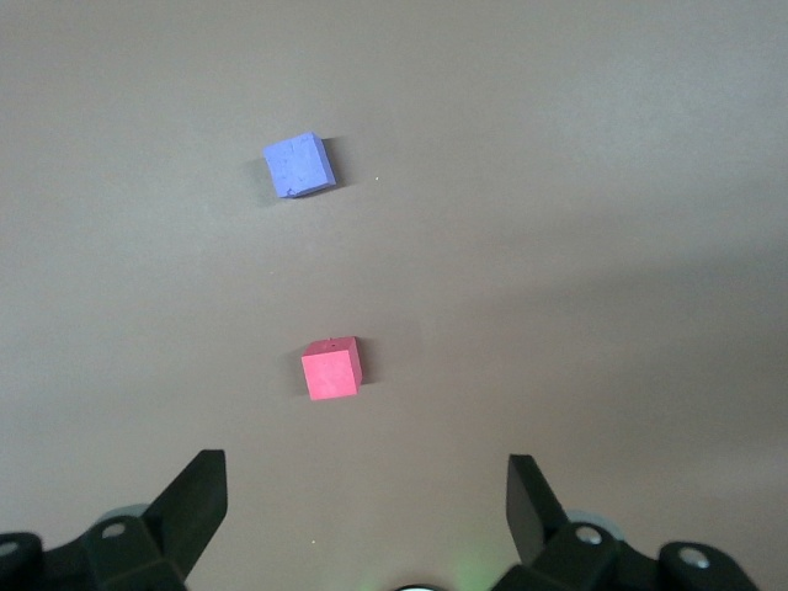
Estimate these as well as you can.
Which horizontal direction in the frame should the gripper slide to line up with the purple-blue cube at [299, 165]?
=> left
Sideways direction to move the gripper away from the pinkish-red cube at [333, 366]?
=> right
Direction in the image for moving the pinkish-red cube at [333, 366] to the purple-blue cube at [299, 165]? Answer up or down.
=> up
